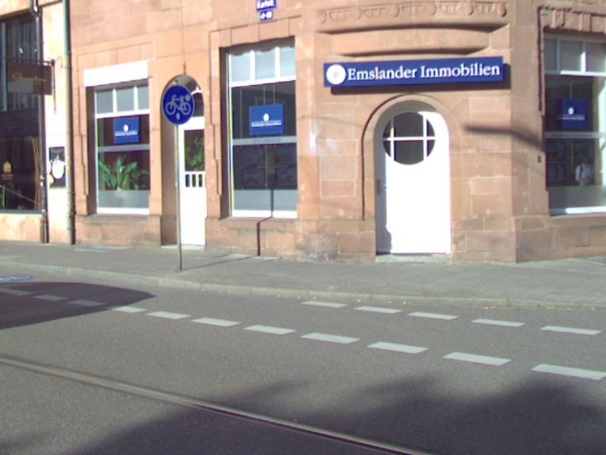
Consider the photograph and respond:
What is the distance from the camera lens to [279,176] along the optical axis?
15426mm

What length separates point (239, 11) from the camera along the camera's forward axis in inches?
523

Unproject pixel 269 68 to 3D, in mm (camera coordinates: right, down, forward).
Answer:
(-564, -2596, 13481)

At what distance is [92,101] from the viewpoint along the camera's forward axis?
15887mm

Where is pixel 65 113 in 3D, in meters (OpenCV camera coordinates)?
(-4.86, -2.25, 15.93)

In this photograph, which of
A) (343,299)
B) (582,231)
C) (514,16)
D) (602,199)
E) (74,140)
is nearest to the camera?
(343,299)

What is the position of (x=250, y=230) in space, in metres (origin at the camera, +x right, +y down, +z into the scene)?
(-0.90, 0.05, 13.45)

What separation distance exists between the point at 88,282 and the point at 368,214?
441 cm

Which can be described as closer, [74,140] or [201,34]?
[201,34]

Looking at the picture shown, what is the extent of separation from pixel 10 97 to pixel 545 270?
11.9 metres

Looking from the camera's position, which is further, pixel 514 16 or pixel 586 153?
pixel 586 153

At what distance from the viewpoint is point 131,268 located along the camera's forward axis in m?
12.3

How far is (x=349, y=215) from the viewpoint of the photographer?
41.7ft

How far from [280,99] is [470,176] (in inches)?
173

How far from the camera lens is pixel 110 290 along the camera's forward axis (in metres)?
10.8

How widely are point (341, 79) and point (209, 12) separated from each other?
291 cm

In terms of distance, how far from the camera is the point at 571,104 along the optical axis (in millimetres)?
13755

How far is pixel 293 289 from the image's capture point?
10373 mm

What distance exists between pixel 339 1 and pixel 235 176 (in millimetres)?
3605

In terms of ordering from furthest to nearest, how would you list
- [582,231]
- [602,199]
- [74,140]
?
[74,140] → [602,199] → [582,231]

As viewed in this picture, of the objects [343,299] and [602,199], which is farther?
[602,199]

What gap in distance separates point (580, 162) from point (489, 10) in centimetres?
505

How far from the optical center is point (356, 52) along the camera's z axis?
12432 mm
